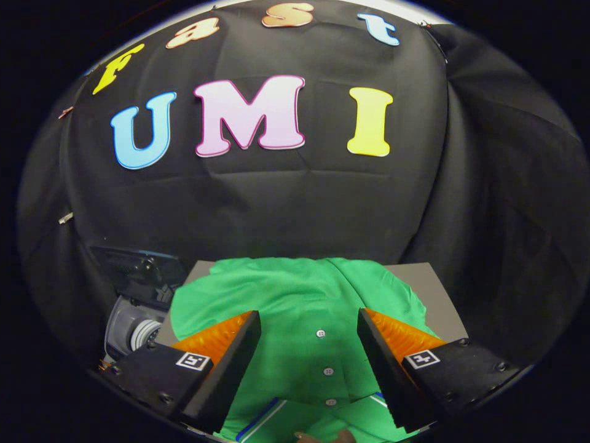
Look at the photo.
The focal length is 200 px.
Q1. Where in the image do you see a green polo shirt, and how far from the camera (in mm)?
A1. [293, 301], 201 mm

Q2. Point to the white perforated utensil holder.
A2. No white perforated utensil holder in this image

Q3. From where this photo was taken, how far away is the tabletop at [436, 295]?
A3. About 205 mm

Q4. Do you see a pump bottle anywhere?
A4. No

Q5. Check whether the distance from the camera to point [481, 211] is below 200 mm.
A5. No

